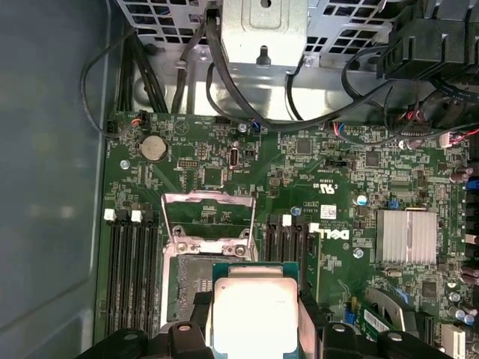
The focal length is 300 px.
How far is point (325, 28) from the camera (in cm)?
21.9
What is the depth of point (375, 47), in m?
0.24
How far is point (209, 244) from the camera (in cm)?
23.2
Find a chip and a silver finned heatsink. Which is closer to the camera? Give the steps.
Chip: at (254, 314), depth ≈ 14.8 cm
Silver finned heatsink: at (406, 238), depth ≈ 23.3 cm
Depths: 14.8 < 23.3
Closer: chip
